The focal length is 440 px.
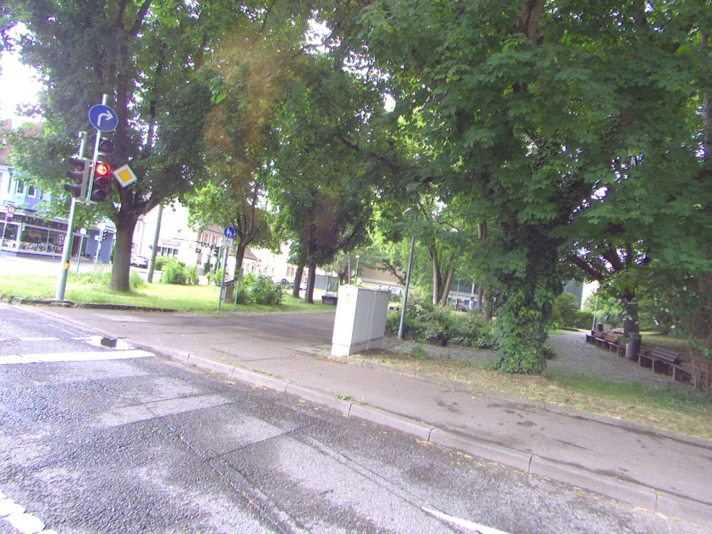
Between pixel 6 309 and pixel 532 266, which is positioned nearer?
pixel 532 266

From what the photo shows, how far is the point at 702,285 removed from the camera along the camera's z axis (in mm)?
7054

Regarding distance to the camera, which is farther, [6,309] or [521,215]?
[6,309]

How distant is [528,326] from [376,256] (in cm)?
5138

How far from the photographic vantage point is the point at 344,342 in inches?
329

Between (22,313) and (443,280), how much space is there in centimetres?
3674

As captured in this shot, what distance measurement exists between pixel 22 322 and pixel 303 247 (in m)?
19.6

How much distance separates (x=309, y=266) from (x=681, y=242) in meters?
23.3

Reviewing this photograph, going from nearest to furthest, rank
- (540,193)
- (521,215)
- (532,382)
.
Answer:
(540,193)
(521,215)
(532,382)

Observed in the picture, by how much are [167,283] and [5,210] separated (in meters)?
19.6

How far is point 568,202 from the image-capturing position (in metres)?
8.00

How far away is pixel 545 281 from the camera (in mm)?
8014

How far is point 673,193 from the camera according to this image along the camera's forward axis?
6.29m

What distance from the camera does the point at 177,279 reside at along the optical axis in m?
30.5

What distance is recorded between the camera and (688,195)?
20.1 ft

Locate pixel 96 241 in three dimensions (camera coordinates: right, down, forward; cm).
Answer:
(-2653, -249, 4655)

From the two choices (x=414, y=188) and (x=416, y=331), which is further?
(x=416, y=331)

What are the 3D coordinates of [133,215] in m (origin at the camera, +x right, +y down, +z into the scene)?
(-7.78, -1.72, 15.87)

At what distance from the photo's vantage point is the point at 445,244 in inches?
302

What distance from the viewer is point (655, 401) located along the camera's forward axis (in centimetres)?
774

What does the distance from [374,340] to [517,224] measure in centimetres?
388

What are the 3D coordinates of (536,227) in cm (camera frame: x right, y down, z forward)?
(331, -70, 792)

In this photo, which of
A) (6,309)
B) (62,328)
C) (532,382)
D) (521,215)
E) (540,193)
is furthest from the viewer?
(6,309)
